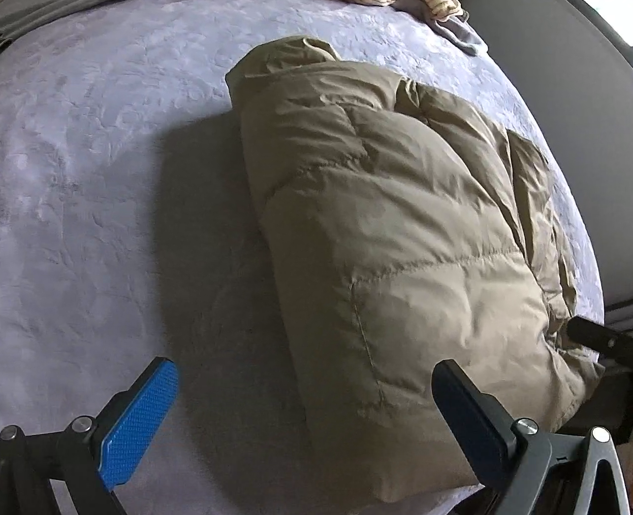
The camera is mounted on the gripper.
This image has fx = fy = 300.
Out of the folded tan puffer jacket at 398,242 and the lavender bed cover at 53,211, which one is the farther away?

the lavender bed cover

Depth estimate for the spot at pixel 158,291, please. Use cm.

21.5 cm

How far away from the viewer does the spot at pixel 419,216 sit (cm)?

15.8 cm

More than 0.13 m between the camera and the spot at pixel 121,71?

yes

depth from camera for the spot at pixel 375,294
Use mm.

145 mm

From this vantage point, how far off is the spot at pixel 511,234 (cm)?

17.6 cm

